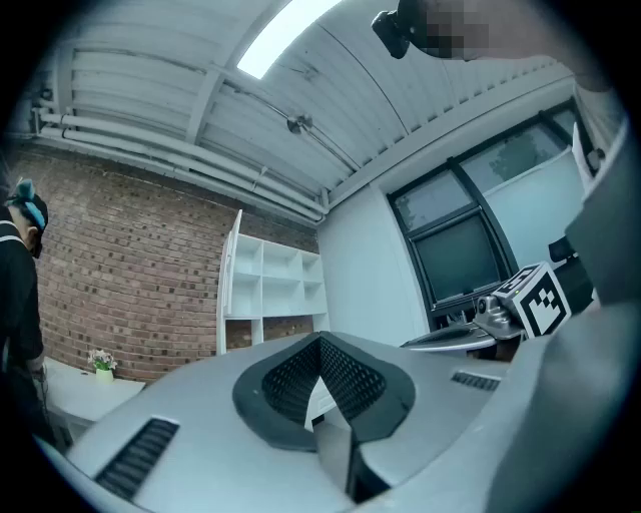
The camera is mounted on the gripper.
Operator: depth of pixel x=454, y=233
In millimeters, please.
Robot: 1281 millimeters or so.
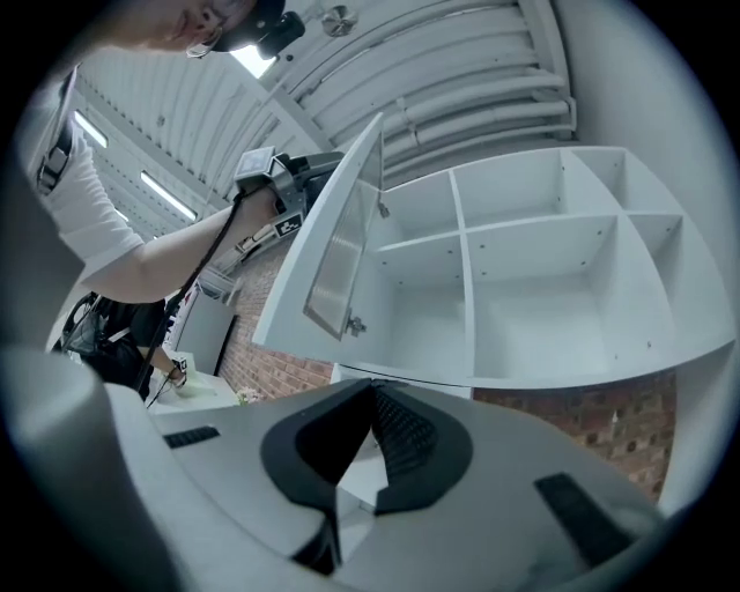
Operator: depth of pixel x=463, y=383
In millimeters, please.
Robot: 233 millimeters or so.
